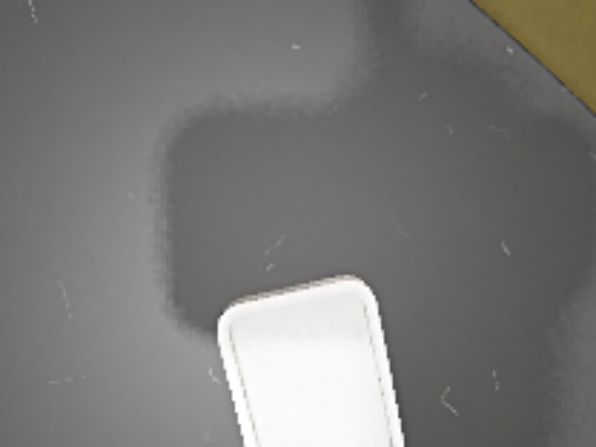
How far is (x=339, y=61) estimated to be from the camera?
1.049 feet

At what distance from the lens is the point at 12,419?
0.33m

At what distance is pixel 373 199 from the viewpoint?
32.4 cm

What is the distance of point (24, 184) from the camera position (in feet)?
1.05

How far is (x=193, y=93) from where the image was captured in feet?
1.05

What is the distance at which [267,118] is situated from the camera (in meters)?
0.32

